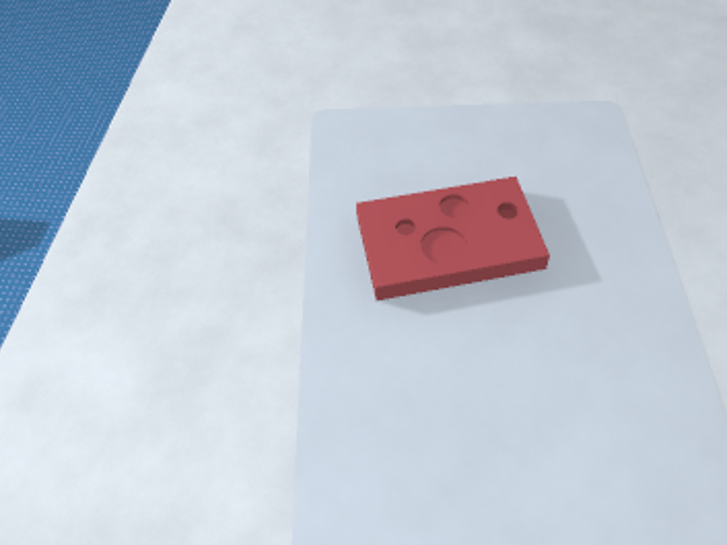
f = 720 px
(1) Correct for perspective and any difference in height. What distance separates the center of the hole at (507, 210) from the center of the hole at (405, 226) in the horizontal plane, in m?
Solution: 0.079
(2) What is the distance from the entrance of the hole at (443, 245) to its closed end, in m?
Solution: 0.004
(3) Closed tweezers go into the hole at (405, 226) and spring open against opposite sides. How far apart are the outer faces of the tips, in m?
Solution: 0.015
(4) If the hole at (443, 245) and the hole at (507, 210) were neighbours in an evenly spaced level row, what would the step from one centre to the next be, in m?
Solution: 0.060
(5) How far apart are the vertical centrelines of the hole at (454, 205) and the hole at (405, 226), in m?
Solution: 0.042
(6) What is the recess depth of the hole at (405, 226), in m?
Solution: 0.006
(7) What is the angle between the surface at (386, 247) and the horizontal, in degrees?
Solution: 0
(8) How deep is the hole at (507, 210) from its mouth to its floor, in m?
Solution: 0.009
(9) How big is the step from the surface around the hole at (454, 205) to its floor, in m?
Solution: 0.005
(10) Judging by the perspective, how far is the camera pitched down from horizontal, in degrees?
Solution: 56
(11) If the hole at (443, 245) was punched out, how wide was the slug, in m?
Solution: 0.034
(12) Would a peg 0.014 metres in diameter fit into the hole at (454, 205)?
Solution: Yes.
